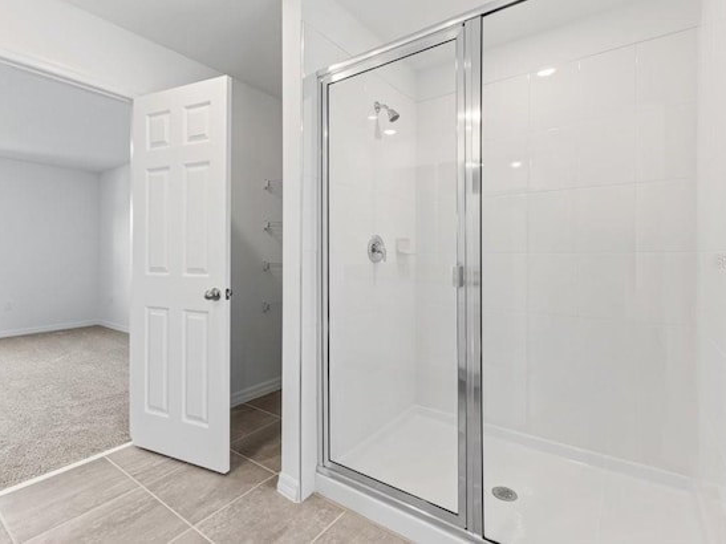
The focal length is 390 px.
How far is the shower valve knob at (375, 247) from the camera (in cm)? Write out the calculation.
Opposite edges: (376, 234), (376, 263)
Real size ≈ 15.4 cm
Size in the image = 263 − 234 = 29 px
Depth = focal length × real size ÷ size in the image = 390 × 15.4 ÷ 29 = 207.1 cm
